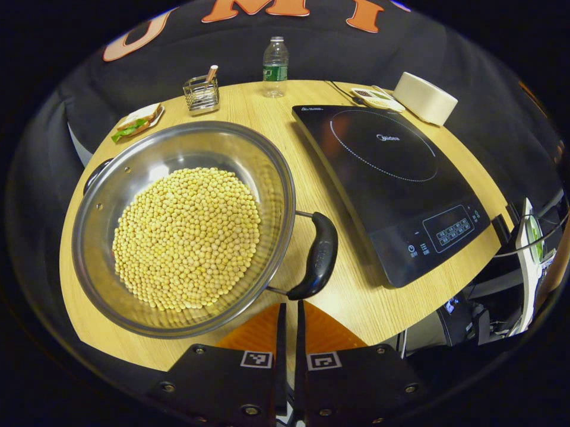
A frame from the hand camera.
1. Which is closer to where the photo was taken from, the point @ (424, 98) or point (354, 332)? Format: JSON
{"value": "point (354, 332)"}
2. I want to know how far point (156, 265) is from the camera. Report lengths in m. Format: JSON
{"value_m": 0.163}
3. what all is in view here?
A metal pan of soybeans, an induction cooktop, a plastic bottle, a small wire holder, a white box-like object and gripper fingers around a wooden table.
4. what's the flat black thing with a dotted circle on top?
a Midea induction cooktop
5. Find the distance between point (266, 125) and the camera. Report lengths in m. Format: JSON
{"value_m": 0.319}
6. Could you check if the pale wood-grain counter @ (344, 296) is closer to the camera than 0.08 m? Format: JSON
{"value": false}
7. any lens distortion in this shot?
yes, strong fisheye with dark corners
